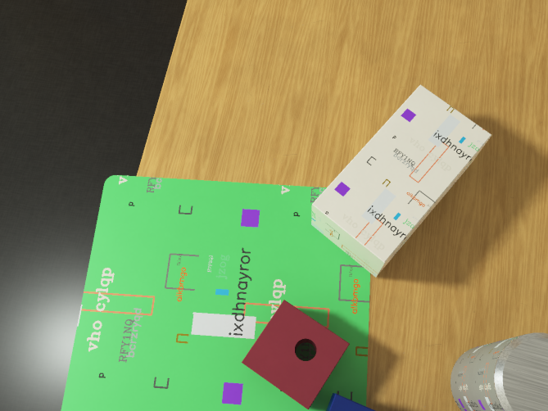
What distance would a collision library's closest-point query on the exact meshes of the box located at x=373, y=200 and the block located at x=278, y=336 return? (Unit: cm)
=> 7 centimetres
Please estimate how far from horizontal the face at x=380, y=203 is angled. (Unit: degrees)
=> 0°
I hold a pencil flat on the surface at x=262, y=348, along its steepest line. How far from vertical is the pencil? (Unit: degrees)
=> 90°
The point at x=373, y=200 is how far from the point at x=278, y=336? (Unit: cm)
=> 14 centimetres
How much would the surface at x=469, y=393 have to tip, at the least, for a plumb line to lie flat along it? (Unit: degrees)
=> 0°
